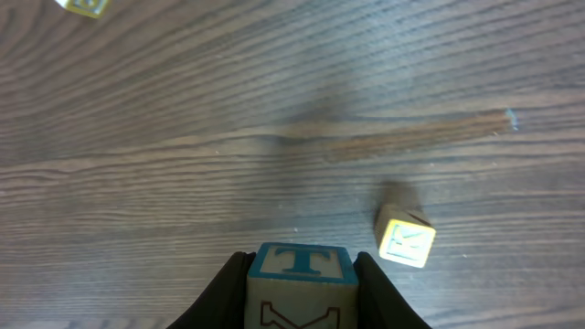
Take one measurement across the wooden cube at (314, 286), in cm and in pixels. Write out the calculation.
True span ≈ 2.8 cm
Edges: (247, 286), (357, 286)
Span in pixels = 357 - 247 = 110 px
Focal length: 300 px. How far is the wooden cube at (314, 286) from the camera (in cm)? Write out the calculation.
Distance from the camera = focal length * true span / span in pixels = 300 * 2.8 / 110 = 7.6 cm
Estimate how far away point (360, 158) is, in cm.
21.7
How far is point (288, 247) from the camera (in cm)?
9.4
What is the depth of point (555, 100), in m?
0.190
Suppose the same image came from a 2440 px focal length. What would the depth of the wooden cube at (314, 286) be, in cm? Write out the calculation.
Distance from the camera = focal length * true span / span in pixels = 2440 * 2.8 / 110 = 62.1 cm
